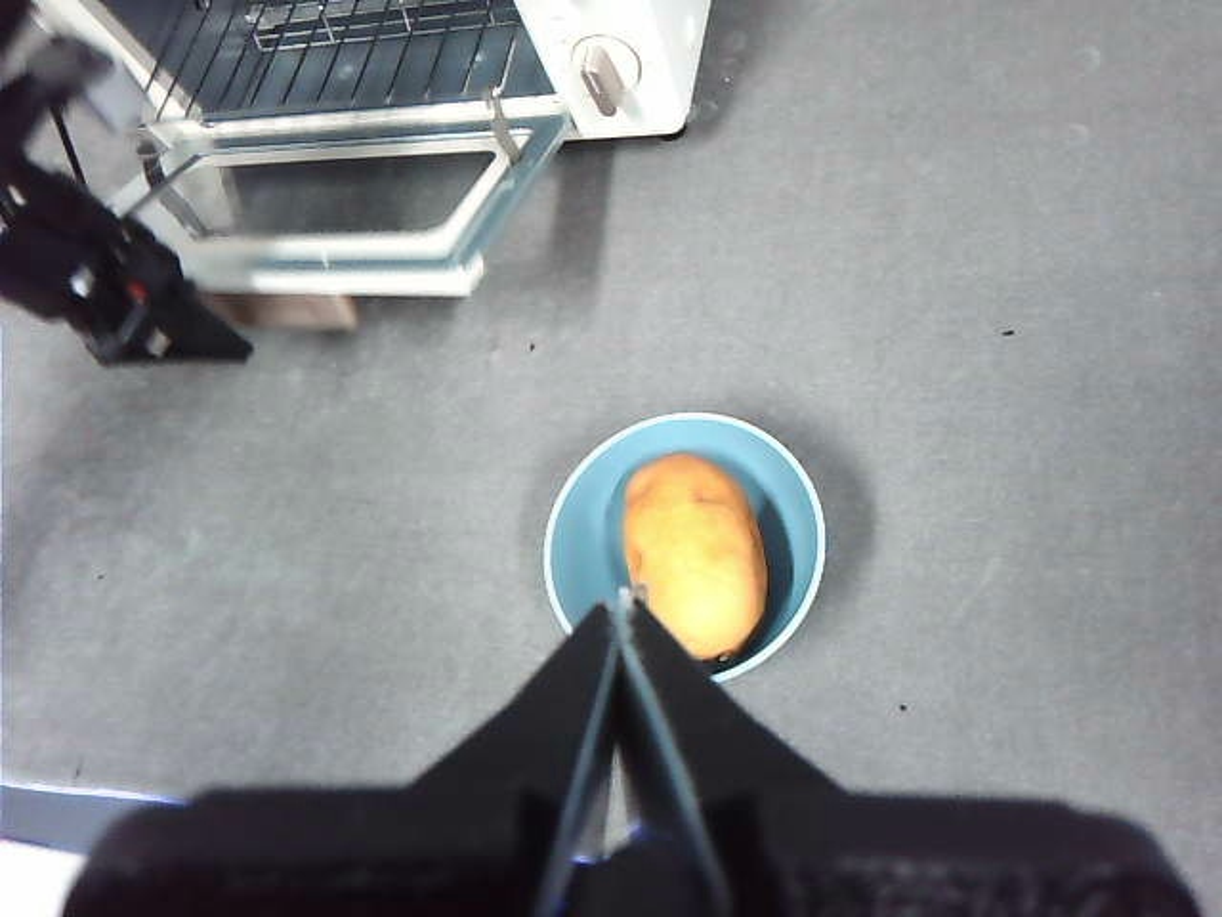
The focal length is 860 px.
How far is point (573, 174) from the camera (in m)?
0.53
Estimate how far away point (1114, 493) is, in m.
0.38
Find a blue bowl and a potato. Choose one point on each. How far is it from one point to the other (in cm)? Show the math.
Blue bowl: at (795, 518), depth ≈ 37.1 cm
Potato: at (695, 551), depth ≈ 34.9 cm
Difference across the image ≈ 4.6 cm
Depth difference = 37.1 - 34.9 = 2.2 cm
Distance = sqrt(difference across the image^2 + depth difference^2) = sqrt(4.6^2 + 2.2^2) = 5.1 cm
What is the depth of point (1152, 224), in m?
0.42
